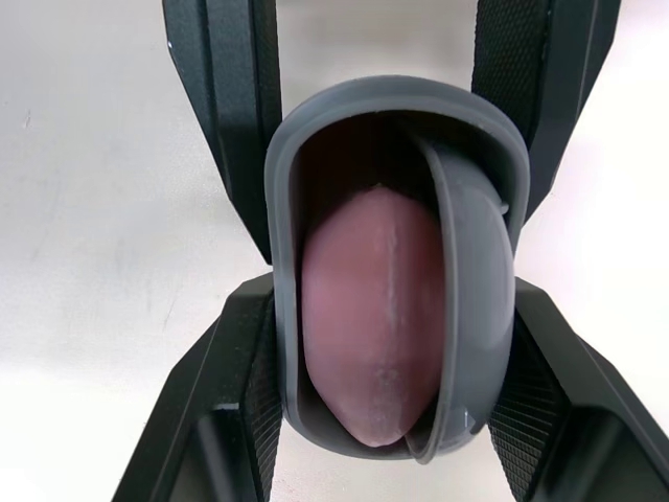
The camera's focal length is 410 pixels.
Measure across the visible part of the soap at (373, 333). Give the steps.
Physical size ≈ 4.2 cm
Opposite edges: (373, 188), (373, 446)
Apparent size = 446 − 188 = 258 px
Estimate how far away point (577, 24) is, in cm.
6.3
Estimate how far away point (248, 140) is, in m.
0.07
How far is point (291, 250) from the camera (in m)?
0.06
